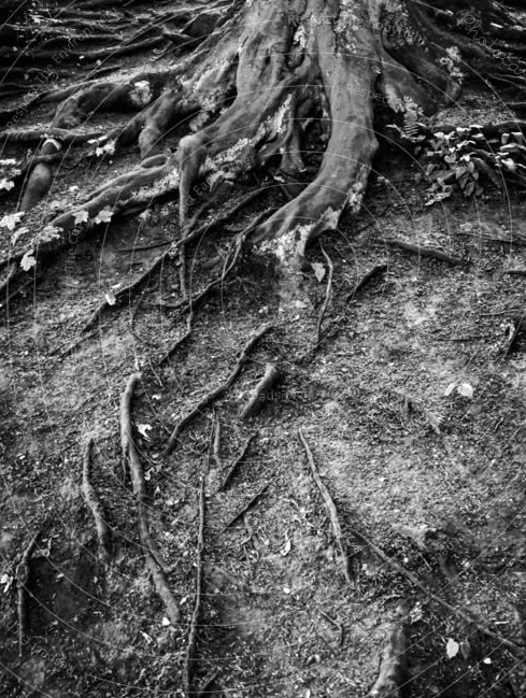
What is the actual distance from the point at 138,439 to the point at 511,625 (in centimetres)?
205

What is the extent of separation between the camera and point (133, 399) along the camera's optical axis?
14.5 ft

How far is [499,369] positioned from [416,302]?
71cm

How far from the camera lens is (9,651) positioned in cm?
347

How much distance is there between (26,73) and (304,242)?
13.6 feet

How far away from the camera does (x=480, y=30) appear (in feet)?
23.7

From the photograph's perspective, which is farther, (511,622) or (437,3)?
(437,3)

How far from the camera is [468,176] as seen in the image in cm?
543

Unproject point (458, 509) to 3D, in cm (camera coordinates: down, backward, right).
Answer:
(77, -381, 95)

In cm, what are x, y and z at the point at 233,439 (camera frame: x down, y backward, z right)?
(48, -425, -15)

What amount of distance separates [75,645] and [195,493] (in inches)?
35.7

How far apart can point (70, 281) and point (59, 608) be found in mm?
2305

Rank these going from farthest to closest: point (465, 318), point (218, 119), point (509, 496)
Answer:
point (218, 119)
point (465, 318)
point (509, 496)

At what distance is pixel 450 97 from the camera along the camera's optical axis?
5.98 m

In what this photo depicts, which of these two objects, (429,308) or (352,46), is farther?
(352,46)

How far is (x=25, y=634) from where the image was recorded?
11.6 ft

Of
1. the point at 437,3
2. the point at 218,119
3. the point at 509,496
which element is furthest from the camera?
the point at 437,3

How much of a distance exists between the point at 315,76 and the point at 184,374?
2.54 metres

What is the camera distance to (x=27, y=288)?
17.1ft

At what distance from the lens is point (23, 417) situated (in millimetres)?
4426

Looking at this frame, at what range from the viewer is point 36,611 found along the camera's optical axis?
3.60 m

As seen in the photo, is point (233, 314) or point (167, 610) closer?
point (167, 610)

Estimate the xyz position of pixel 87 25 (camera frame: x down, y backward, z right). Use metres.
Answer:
(-3.40, -8.20, -1.84)
